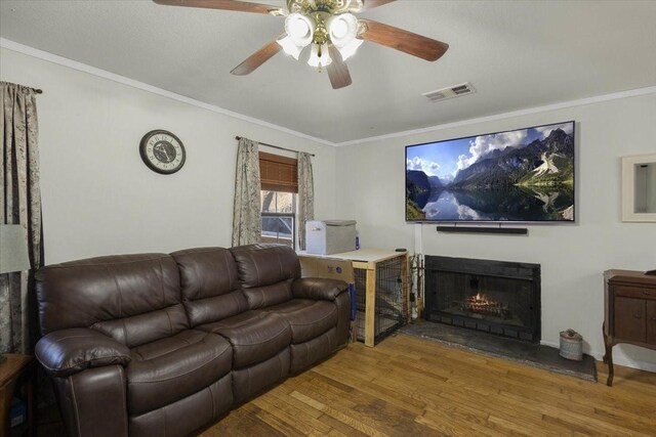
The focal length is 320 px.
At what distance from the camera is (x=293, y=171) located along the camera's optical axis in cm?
419

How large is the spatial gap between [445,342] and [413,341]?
32 centimetres

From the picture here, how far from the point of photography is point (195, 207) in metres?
3.13

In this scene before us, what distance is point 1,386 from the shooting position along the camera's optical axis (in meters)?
1.58

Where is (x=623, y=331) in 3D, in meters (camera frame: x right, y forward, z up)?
(2.28, 2.47, -0.87)

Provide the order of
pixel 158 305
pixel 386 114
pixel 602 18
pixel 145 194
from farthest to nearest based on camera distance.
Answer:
pixel 386 114 → pixel 145 194 → pixel 158 305 → pixel 602 18

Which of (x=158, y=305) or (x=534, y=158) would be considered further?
(x=534, y=158)

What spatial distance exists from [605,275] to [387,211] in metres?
2.32

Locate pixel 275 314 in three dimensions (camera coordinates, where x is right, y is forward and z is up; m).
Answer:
(-0.42, 2.52, -0.76)

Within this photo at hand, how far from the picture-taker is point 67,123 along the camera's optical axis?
7.71 feet

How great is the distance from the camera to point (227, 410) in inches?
84.6

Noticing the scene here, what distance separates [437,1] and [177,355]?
243cm

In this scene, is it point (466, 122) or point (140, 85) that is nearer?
point (140, 85)

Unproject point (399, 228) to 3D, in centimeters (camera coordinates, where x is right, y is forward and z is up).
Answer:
(95, 425, -14)

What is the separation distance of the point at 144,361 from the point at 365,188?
3.43m

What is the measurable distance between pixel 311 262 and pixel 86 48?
264 centimetres

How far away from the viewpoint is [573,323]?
3107 mm

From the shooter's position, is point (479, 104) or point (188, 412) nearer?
point (188, 412)

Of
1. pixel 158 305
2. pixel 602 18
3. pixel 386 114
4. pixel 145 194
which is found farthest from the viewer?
pixel 386 114

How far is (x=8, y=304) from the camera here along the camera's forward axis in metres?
2.03

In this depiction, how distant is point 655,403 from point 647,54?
8.03ft

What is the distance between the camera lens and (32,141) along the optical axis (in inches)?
84.2

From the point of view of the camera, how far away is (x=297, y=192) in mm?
4223
